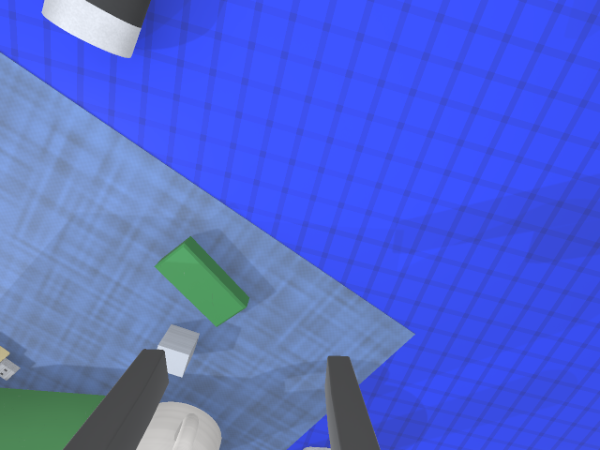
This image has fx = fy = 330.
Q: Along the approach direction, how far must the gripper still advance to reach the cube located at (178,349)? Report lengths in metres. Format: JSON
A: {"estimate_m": 0.055}
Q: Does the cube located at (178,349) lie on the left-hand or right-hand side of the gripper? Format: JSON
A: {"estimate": "left"}
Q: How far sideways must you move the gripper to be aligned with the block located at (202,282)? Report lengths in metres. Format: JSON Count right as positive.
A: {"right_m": -0.034}
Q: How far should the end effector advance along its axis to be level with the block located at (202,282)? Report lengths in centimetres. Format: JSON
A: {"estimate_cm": 5.9}
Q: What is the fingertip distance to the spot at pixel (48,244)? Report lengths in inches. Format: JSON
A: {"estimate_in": 6.0}
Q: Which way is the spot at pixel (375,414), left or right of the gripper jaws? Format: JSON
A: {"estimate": "right"}
